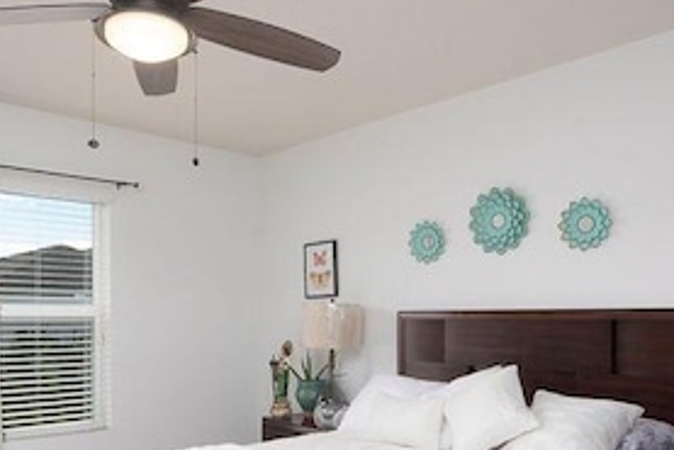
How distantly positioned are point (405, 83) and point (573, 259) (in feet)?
4.16

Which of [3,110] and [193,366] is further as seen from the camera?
[193,366]

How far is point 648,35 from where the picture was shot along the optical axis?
324 cm

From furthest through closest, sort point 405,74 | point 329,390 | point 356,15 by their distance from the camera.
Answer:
point 329,390, point 405,74, point 356,15

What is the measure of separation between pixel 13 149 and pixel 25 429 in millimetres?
1643

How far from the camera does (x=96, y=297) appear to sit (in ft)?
13.5

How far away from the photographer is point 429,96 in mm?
3949

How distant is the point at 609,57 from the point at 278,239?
2489mm

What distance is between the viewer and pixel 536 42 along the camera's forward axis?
128 inches

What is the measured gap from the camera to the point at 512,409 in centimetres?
277

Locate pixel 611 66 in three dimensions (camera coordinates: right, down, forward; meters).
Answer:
(1.26, -0.70, 3.37)

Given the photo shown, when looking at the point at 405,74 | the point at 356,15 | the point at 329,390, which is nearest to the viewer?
the point at 356,15

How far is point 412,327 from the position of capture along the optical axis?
390 centimetres

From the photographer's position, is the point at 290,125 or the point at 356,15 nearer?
the point at 356,15

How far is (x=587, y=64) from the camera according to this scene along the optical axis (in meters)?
3.46

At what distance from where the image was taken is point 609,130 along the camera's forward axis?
334 centimetres

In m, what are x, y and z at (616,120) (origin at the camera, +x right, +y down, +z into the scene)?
(1.28, -0.45, 3.32)

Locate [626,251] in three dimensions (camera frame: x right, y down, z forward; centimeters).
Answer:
(132, 15, 320)

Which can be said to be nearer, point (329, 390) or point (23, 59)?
point (23, 59)

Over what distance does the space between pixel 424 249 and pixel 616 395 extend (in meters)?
1.37

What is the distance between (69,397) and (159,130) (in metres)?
1.83

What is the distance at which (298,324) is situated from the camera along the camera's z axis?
15.4 feet

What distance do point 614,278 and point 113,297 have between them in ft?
9.54
